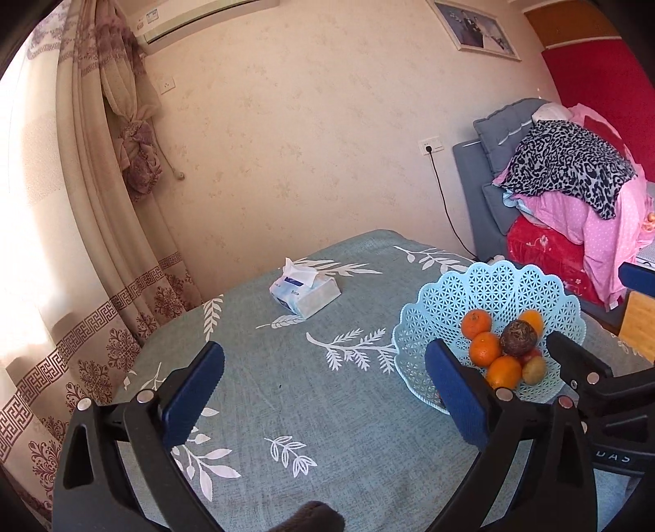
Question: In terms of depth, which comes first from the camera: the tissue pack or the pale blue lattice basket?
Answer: The pale blue lattice basket

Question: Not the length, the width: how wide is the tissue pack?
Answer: ~0.087 m

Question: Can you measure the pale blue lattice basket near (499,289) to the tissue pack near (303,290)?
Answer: ~0.322 m

